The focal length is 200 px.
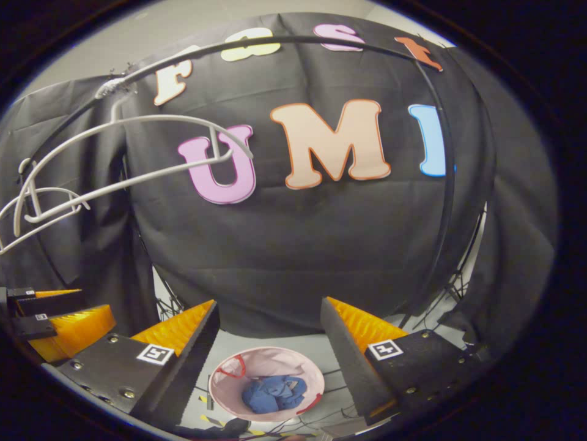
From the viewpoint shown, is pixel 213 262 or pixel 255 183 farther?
pixel 213 262

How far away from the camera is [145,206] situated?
67.2cm

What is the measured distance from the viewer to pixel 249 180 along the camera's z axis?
61.7cm

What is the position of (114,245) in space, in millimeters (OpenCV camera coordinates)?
(-740, 117, 547)

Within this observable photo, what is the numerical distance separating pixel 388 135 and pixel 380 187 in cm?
19.7

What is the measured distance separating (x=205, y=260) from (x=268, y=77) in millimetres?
834

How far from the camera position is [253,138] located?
0.561 meters

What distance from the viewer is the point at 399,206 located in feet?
1.955

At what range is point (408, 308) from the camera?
88.7 cm

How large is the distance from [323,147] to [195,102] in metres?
0.498

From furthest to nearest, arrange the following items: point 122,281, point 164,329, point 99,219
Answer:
point 122,281 → point 99,219 → point 164,329

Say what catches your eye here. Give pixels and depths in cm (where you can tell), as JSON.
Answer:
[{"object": "laundry hamper", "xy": [266, 361], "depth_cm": 55.4}, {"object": "blue clothes", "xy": [274, 391]}]

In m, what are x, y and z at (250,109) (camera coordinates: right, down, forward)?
(-0.126, -0.410, 0.530)

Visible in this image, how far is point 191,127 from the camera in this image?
1.834 feet

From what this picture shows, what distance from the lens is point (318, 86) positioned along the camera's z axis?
0.487 metres

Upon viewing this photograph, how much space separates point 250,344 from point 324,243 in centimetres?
83.8

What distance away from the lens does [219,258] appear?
72.5cm
